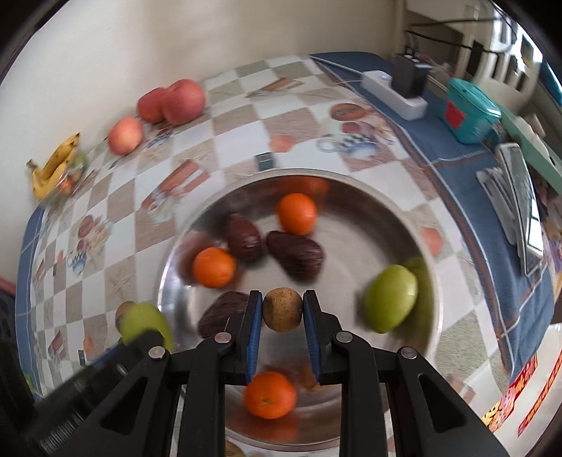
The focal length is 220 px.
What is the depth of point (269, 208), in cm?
20.5
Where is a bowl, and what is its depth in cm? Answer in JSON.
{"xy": [353, 183], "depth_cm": 17.4}
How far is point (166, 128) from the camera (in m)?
0.310
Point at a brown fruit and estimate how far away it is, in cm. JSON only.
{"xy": [283, 309], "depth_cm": 11.5}
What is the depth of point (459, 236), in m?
0.168
